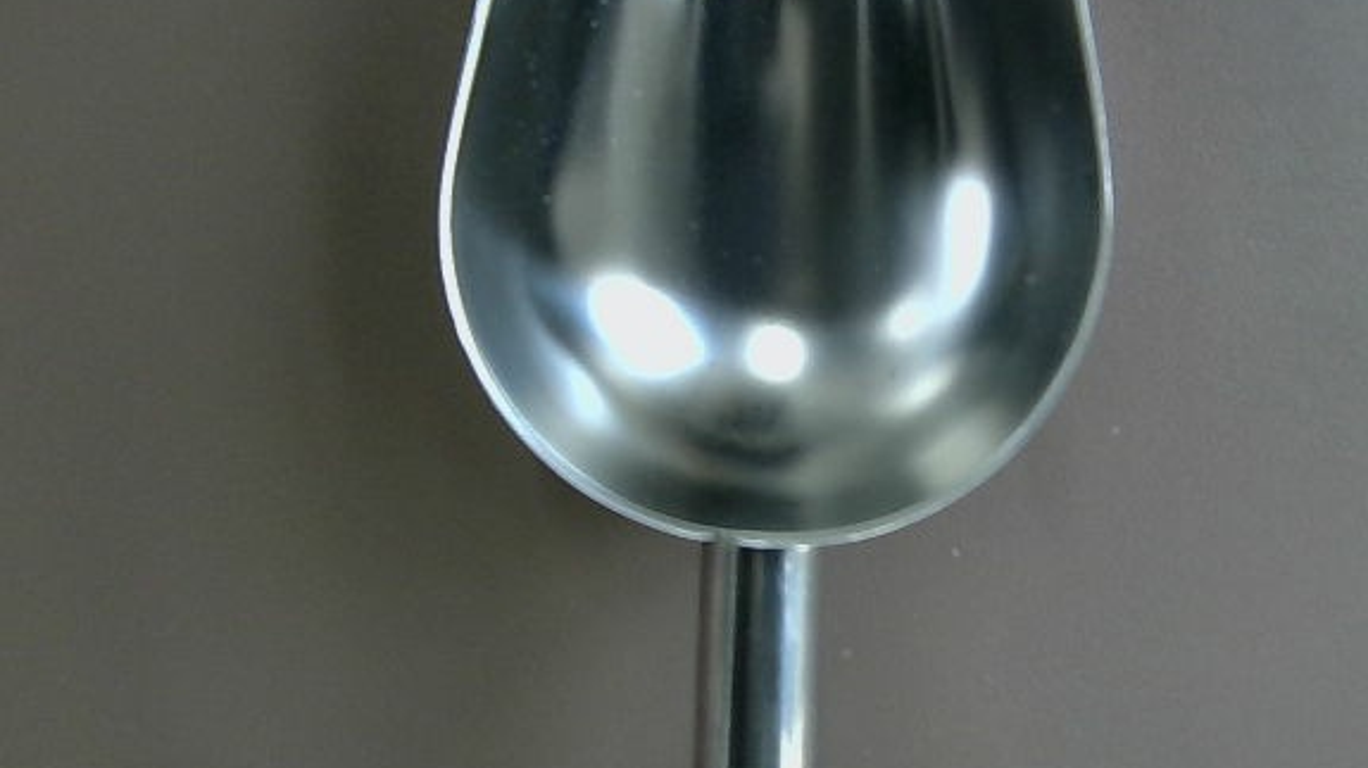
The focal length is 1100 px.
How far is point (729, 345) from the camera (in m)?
0.18
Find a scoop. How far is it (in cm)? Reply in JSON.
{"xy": [752, 317], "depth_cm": 17.7}
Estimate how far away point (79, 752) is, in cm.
21.8
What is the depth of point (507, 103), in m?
0.17
